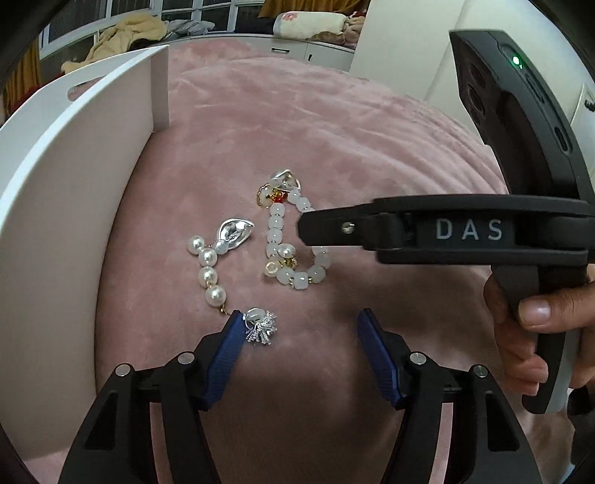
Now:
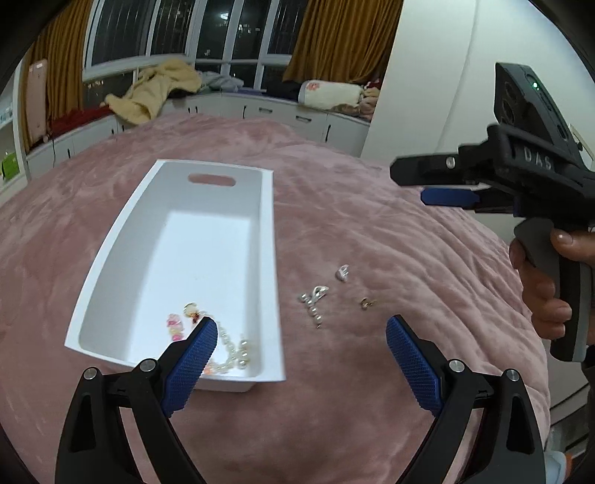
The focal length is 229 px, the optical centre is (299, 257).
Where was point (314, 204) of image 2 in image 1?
[260, 102]
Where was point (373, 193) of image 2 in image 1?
[357, 95]
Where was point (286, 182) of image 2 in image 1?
[226, 83]
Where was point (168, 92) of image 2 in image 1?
[129, 45]
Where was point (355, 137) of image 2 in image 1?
[340, 66]
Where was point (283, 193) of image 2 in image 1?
[219, 94]
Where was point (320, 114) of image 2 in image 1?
[299, 44]
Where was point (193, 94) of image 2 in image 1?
[157, 42]
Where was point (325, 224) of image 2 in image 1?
[273, 121]
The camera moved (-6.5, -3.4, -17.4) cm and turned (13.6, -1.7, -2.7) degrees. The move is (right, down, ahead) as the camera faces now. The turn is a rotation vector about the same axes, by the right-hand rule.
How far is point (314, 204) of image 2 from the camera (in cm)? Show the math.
Same point in image 1: (260, 102)
Lens distortion: too large to triangulate
Depth ≈ 46.3 cm
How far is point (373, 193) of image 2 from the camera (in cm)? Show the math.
Same point in image 1: (357, 95)
Lens distortion: too large to triangulate
Depth ≈ 55.5 cm
